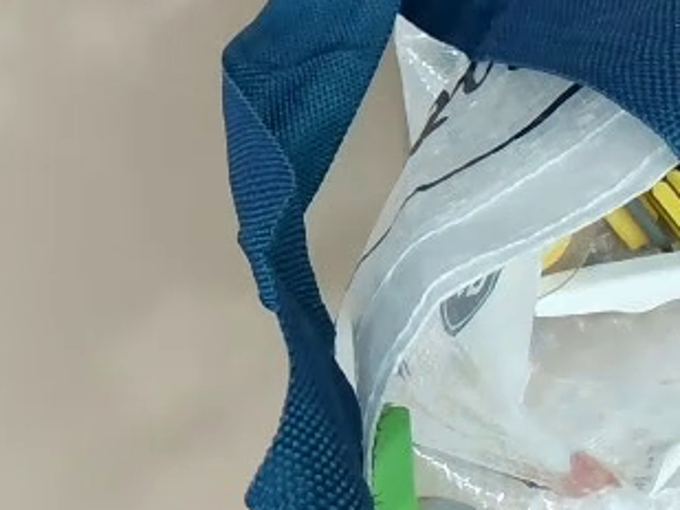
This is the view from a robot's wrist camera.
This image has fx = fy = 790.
Q: In the actual world, point x=42, y=271 is how far from point x=89, y=67, in mm? Answer in a sentence.
A: The estimated distance from point x=89, y=67 to point x=42, y=271 is 77 millimetres.
Q: Work out which of point x=89, y=67 and point x=441, y=262 is closer to the camera. Answer in a sentence.
A: Between point x=89, y=67 and point x=441, y=262, the one closer to the camera is point x=441, y=262.
Q: Find the depth of point x=95, y=486. Report lengths in mm. Answer in a sentence.
A: Point x=95, y=486 is at a depth of 308 millimetres.
Q: What is the distance between the camera and point x=42, y=271, in mm? Answer in a sentence.
A: The scene depth at point x=42, y=271 is 281 millimetres.
